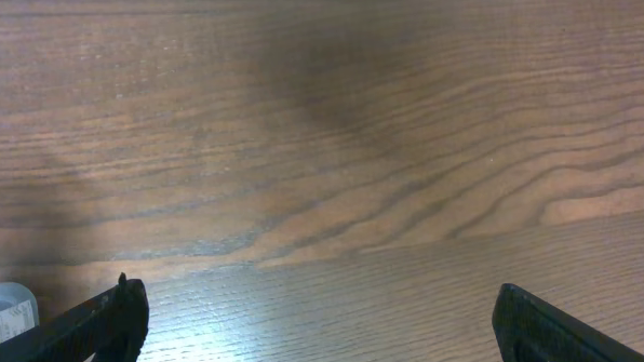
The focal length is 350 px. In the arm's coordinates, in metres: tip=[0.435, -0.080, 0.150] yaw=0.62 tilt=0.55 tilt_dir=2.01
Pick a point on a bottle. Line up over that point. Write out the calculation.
Bottle: at (7, 303)
Going straight down, the gripper lands at: (296, 256)
Gap right in the image ≈ -0.184 m
Gap up in the image ≈ -0.029 m
Image right, in the arm's axes = (cos(yaw), sin(yaw)) = (cos(0.62), sin(0.62)) = (0.814, 0.581)
Image up, in the arm's axes = (-sin(yaw), cos(yaw)) = (-0.581, 0.814)
Move = gap right · image right + gap up · image up = -0.184 · (0.814, 0.581) + (-0.029) · (-0.581, 0.814) = (-0.133, -0.131) m
Goal = tip + move = (0.435, -0.080) + (-0.133, -0.131) = (0.302, -0.211) m
Length of the move = √((-0.133)² + (-0.131)²) = 0.187 m
Lined up before the move (within 0.02 m)? 0.187 ≥ 0.02, so no
